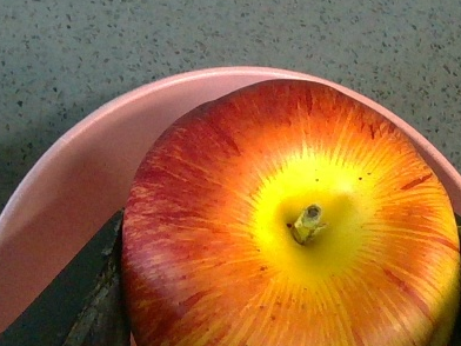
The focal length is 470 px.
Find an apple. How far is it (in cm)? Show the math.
Position in the image: (292, 251)
Opposite edges: (122, 235), (456, 235)
Span in pixels = 456 - 122 = 334 px
Physical span ≈ 5.9 cm
Distance = focal length * physical span / span in pixels = 470 * 5.9 / 334 = 8.3 cm
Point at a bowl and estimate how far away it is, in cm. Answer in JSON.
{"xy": [74, 186], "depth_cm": 12.2}
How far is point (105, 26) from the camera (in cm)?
20.9
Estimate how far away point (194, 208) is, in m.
0.08
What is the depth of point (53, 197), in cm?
11.7
